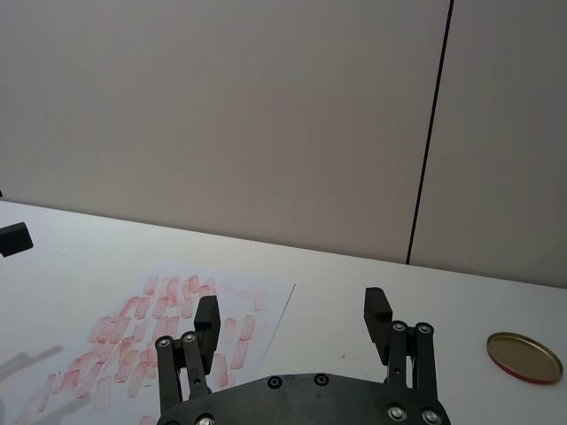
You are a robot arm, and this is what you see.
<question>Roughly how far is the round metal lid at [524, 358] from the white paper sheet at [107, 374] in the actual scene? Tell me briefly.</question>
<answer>They're about 43.1 centimetres apart.</answer>
